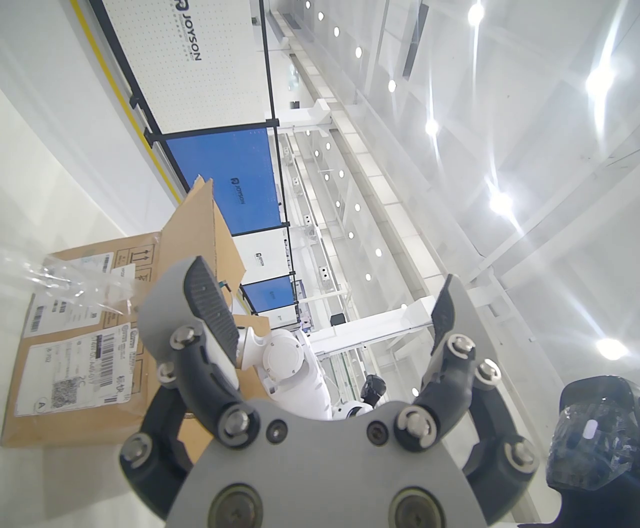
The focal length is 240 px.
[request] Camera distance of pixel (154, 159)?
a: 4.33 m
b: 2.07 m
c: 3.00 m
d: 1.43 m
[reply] b: 2.07 m
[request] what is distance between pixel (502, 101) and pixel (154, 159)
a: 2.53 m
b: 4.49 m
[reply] b: 4.49 m
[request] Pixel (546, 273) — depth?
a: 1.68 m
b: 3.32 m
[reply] b: 3.32 m
